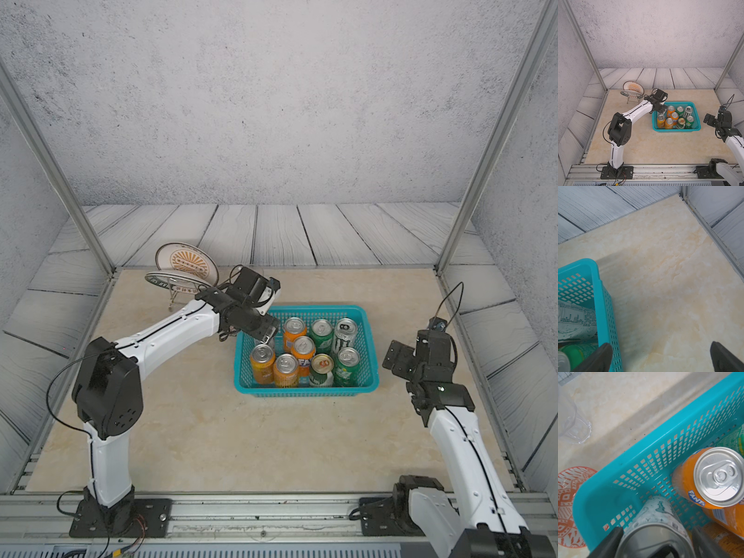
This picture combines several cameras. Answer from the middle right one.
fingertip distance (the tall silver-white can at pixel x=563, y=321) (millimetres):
149
